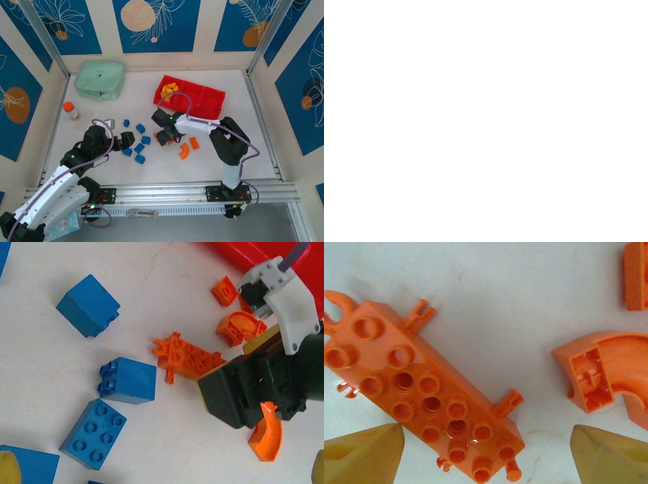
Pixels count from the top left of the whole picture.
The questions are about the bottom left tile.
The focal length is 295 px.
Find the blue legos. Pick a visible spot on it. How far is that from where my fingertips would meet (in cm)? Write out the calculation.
Where the fingertips would meet: pixel (165, 466), depth ≈ 9.4 cm
Blue legos: pixel (100, 432), depth ≈ 23.4 cm
Forward = object depth - fingertip depth = 23.4 - 9.4 = 14.0 cm
Right of the fingertips ≈ -4.9 cm
Down from the fingertips ≈ 2.5 cm
Total distance = √(forward² + right² + down²) = √(14.0² + (-4.9)² + 2.5²) = 15.0 cm
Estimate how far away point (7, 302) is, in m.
0.237
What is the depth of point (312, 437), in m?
0.439
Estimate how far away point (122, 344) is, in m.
0.290
